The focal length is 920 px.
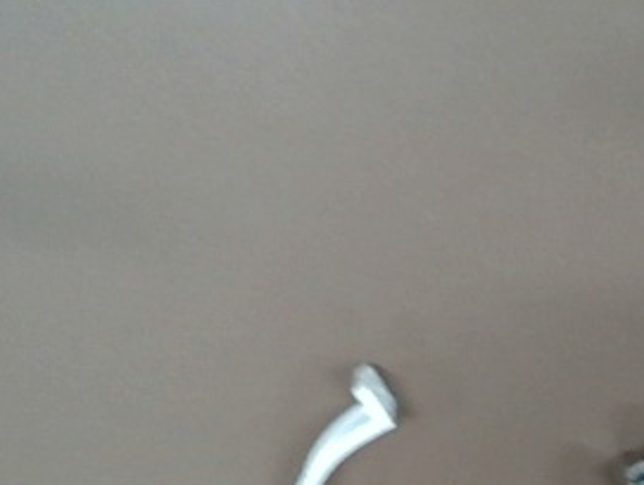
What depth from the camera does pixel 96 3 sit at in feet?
1.444

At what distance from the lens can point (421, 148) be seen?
42.7 centimetres

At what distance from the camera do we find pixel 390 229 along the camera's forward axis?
43.9 cm

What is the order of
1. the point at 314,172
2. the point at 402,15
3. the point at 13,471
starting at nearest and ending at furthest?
the point at 402,15
the point at 314,172
the point at 13,471

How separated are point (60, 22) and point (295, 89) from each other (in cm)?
10.9

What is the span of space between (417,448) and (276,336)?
9.2 centimetres

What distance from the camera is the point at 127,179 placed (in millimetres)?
459

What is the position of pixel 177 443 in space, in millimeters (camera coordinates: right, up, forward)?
(-75, -106, 493)

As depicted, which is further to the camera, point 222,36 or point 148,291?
point 148,291

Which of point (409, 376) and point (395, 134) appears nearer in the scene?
point (395, 134)

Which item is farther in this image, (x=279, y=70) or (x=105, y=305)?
(x=105, y=305)

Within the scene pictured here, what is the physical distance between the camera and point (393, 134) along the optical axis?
42.8 cm

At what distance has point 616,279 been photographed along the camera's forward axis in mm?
423

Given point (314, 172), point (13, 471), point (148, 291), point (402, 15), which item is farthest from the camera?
point (13, 471)

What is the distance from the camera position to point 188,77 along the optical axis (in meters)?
0.440

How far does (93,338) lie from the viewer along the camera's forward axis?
486 millimetres

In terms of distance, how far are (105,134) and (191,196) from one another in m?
0.047

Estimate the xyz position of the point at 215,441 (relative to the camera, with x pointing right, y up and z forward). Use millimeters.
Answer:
(-55, -104, 488)

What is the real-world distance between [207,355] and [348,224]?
0.101 meters

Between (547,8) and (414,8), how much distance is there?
58 millimetres

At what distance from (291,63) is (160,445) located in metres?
0.211

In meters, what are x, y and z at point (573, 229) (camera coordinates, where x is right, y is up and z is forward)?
(0.118, 0.006, 0.421)

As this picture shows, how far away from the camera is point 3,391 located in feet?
1.656
